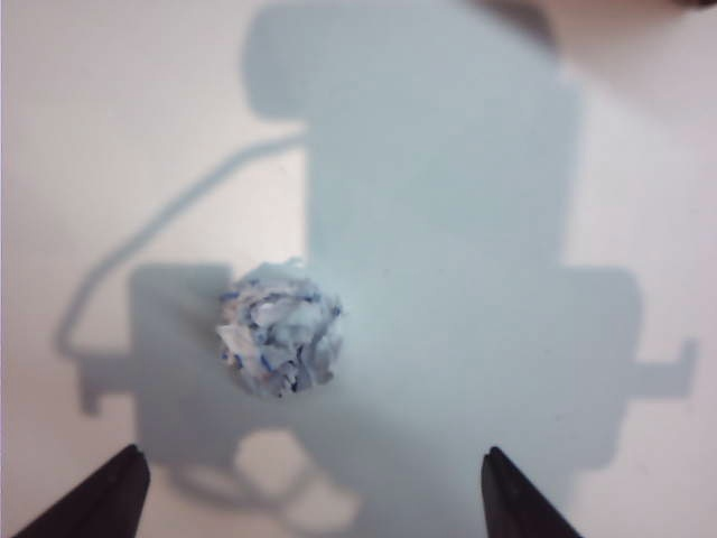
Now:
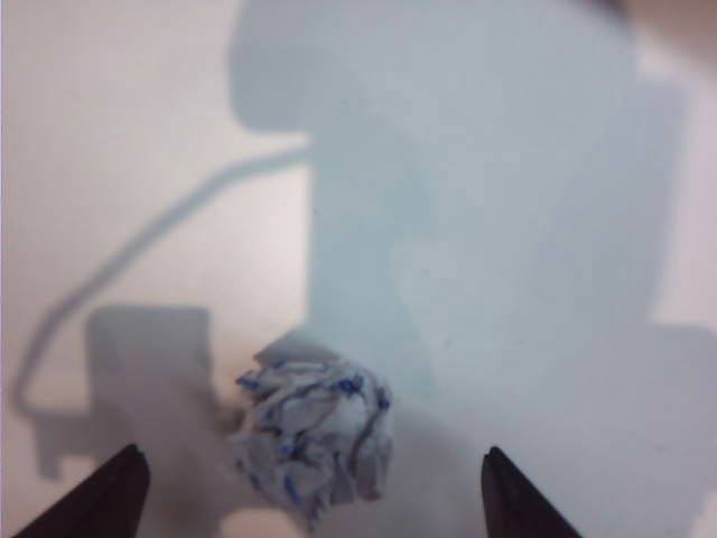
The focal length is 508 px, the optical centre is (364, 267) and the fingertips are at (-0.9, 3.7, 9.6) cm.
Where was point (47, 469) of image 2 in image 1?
[87, 405]
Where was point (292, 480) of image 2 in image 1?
[267, 357]
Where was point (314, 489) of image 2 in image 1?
[282, 363]
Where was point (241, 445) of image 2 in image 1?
[228, 332]
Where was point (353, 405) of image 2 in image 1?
[313, 308]
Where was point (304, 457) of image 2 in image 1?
[274, 342]
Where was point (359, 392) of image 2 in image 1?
[317, 302]
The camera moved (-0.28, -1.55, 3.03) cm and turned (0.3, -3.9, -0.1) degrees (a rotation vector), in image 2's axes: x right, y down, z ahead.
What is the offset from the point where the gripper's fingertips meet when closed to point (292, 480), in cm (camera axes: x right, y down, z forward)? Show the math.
In image 1: (267, 357)
Lens distortion: small
Without the rotation = (267, 357) rotated by (-0.3, 3.9, 0.1) degrees = (302, 359)
Parallax in y = 359 − 480 = -121 px
Pixels from centre = 359 − 267 = 92 px
Depth = (focal length × move down − pixels from centre × move ahead) ÷ parallax = (508 × (-1.55) − 92 × 3.03) ÷ (-121) = (-787.4 − 278.76) ÷ (-121) = -1066.16 ÷ (-121) = 8.8 cm
Right of the camera = (x − centre x) × depth ÷ focal length = (292 − 364) × 8.8 ÷ 508 = -1.2 cm
Down from the camera = (y − centre y) × depth ÷ focal length = (480 − 267) × 8.8 ÷ 508 = 3.7 cm
From the fingertips = (right, down, depth) − fingertips = (-1.2, 3.7, 8.8) − (-0.9, 3.7, 9.6) = (-0.3, 0.0, -0.8) cm
Would closing now pinch that exact spot? yes
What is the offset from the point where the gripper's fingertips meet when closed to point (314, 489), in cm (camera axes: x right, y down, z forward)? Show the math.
In image 1: (282, 363)
Lens distortion: small
Without the rotation = (282, 363) rotated by (-0.3, 3.9, 0.1) degrees = (317, 365)
Parallax in y = 365 − 489 = -124 px
Pixels from centre = 365 − 267 = 98 px
Depth = (focal length × move down − pixels from centre × move ahead) ÷ parallax = (508 × (-1.55) − 98 × 3.03) ÷ (-124) = (-787.4 − 296.94) ÷ (-124) = -1084.34 ÷ (-124) = 8.7 cm
Right of the camera = (x − centre x) × depth ÷ focal length = (314 − 364) × 8.7 ÷ 508 = -0.9 cm
Down from the camera = (y − centre y) × depth ÷ focal length = (489 − 267) × 8.7 ÷ 508 = 3.8 cm
From the fingertips = (right, down, depth) − fingertips = (-0.9, 3.8, 8.7) − (-0.9, 3.7, 9.6) = (0.0, 0.1, -0.9) cm
Would closing now pinch that exact spot? yes
